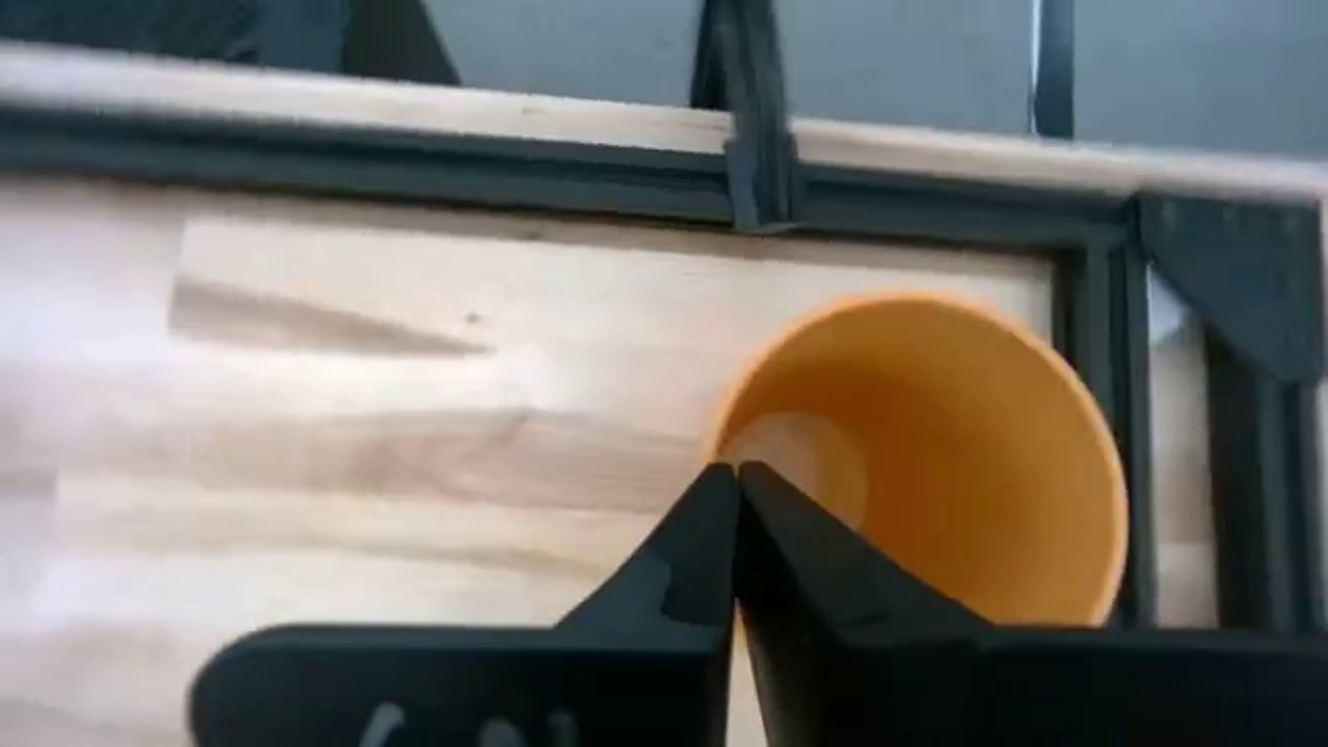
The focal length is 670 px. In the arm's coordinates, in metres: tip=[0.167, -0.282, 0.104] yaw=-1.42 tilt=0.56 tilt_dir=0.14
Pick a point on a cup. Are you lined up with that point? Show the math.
Cup: at (920, 413)
Going straight down, the gripper lands at: (697, 507)
Gap right in the picture: about 0.052 m
Gap up in the picture: about 0.022 m
Picture right, in the arm's axes = (cos(yaw), sin(yaw)) = (cos(-1.42), sin(-1.42)) = (0.150, -0.989)
Picture up, in the arm's axes = (-sin(yaw), cos(yaw)) = (0.989, 0.150)
Move = gap right * picture right + gap up * picture up = 0.052 * (0.150, -0.989) + 0.022 * (0.989, 0.150) = (0.030, -0.048) m
Target = tip + move = (0.167, -0.282) + (0.030, -0.048) = (0.197, -0.330) m
Length of the move = sqrt(0.030^2 + (-0.048)^2) = 0.057 m
Lined up (within 0.02 m)? 0.057 >= 0.02, so no
